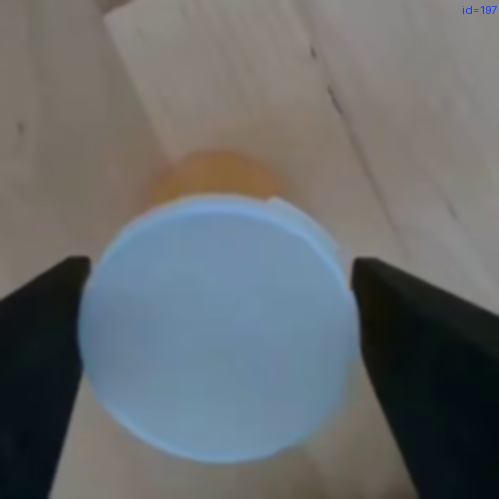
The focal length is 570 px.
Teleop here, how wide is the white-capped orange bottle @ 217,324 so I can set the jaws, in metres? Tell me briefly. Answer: Somewhere near 0.05 m.
